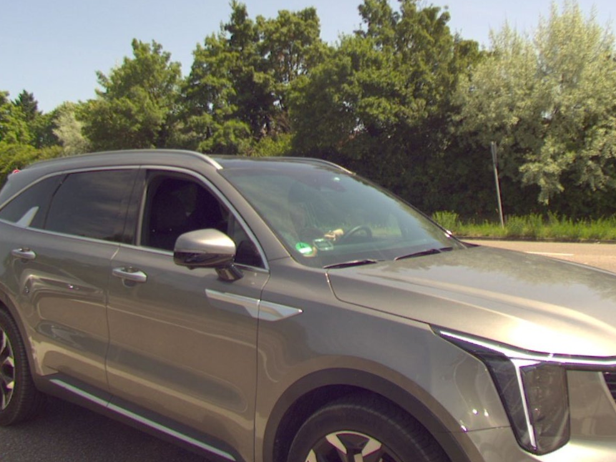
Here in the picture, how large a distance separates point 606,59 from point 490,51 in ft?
13.8

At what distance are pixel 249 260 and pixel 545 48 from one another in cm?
2067

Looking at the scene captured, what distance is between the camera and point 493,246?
10.2ft

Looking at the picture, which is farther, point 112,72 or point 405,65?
point 112,72

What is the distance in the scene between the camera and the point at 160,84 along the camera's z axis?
97.4 ft

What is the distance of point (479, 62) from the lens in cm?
2524

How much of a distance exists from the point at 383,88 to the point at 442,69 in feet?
7.36

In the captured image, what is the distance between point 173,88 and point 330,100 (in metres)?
11.0

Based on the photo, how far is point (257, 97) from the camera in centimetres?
3120

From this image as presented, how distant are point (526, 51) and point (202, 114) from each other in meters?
14.6

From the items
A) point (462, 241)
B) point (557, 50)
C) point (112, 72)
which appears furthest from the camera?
point (112, 72)

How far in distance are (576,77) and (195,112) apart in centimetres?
1637

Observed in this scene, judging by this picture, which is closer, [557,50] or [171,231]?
[171,231]

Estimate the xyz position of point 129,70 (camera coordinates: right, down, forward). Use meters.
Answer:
(-8.65, -7.57, 29.40)

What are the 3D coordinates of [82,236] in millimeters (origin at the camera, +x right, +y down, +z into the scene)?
(-1261, 33, 3431)

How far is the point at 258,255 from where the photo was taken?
158 inches

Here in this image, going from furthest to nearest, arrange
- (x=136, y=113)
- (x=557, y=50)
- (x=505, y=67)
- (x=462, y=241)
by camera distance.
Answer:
(x=136, y=113) > (x=557, y=50) > (x=505, y=67) > (x=462, y=241)

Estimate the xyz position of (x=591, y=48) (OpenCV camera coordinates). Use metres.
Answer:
(9.65, -6.06, 21.27)

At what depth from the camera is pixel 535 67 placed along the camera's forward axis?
21339 mm

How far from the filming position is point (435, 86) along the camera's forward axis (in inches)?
949

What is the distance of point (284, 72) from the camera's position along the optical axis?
34907 millimetres

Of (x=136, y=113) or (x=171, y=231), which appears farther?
(x=136, y=113)

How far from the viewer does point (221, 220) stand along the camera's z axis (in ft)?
15.9
